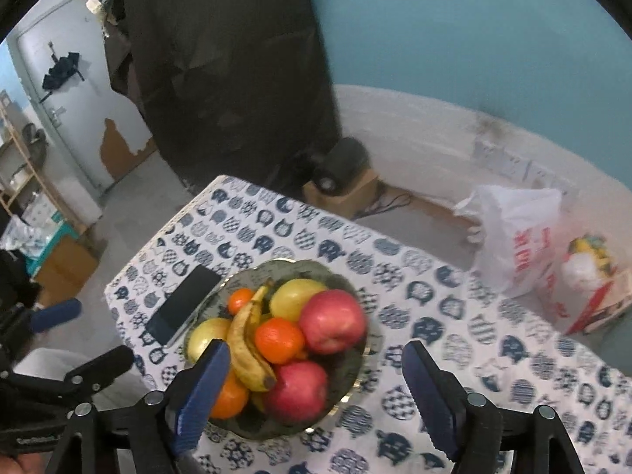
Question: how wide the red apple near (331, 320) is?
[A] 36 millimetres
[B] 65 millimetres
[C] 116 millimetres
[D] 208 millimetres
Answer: B

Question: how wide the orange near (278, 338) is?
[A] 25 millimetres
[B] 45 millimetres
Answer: B

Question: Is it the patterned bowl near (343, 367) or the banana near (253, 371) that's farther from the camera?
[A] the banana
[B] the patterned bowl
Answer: B

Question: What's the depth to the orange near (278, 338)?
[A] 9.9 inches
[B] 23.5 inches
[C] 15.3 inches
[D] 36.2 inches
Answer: A

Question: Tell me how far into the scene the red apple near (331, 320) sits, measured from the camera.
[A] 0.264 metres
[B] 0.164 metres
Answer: A

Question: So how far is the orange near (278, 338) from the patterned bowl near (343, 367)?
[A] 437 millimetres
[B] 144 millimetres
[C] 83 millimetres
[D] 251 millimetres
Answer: C

